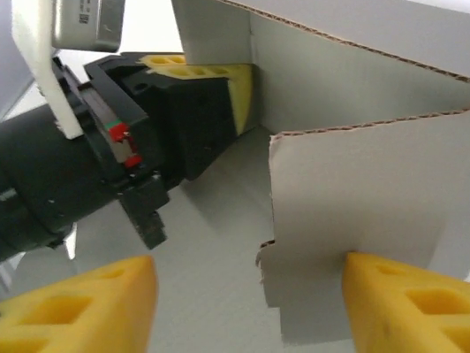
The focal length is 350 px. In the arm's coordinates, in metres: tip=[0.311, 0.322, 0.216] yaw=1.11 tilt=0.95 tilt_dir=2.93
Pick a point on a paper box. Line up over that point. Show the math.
Paper box: at (379, 157)
Going straight down, the gripper lands at: (256, 273)
Error right in the image ≈ 0.038 m
Error up in the image ≈ 0.023 m
Image right, in the arm's axes = (cos(yaw), sin(yaw)) = (cos(1.11), sin(1.11)) = (0.445, 0.896)
Image up, in the arm's axes = (-sin(yaw), cos(yaw)) = (-0.896, 0.445)
Move = error right × image right + error up × image up = 0.038 × (0.445, 0.896) + 0.023 × (-0.896, 0.445) = (-0.004, 0.044) m
New position = tip + move = (0.311, 0.322) + (-0.004, 0.044) = (0.307, 0.366) m
Distance to move = √((-0.004)² + 0.044²) = 0.044 m
Lined up before the move (within 0.02 m)? 0.044 ≥ 0.02, so no
